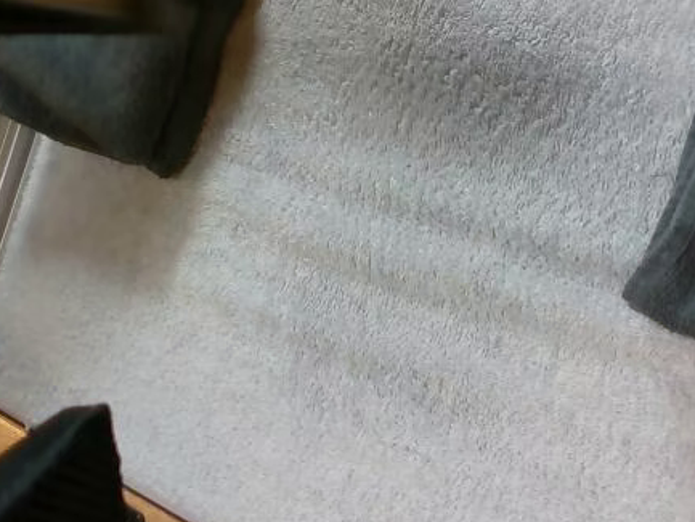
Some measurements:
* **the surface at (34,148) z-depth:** 0.65 m.
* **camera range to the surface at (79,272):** 0.59 m.
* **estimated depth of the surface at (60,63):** 0.55 m.
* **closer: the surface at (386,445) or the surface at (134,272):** The surface at (386,445).
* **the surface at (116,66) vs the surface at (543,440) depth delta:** 0.15 m.
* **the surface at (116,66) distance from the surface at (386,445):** 0.25 m.
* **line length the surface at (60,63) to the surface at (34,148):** 0.11 m.
